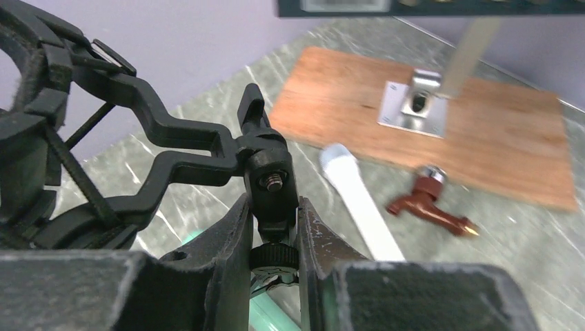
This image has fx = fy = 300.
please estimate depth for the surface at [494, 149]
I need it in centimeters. 43.1cm
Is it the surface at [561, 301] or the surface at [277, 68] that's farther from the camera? the surface at [277, 68]
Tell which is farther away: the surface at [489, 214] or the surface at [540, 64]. the surface at [540, 64]
